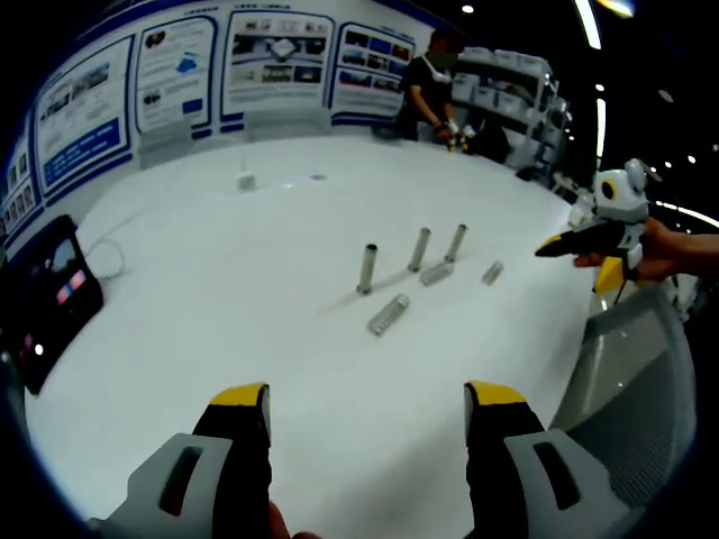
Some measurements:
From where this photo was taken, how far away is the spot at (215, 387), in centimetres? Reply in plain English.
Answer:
In camera coordinates, the spot at (215, 387) has a depth of 15 centimetres.
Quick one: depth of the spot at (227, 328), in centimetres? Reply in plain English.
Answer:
From the lens, the spot at (227, 328) is about 19 centimetres away.
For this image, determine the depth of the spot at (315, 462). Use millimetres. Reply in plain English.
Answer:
The camera is separated from the spot at (315, 462) by 125 millimetres.
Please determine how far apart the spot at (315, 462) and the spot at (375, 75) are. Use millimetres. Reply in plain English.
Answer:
Measured point to point, the spot at (315, 462) and the spot at (375, 75) are 2780 millimetres apart.
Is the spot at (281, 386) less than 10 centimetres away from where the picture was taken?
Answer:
No
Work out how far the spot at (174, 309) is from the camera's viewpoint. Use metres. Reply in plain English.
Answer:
The distance between the lens and the spot at (174, 309) is 0.19 metres.
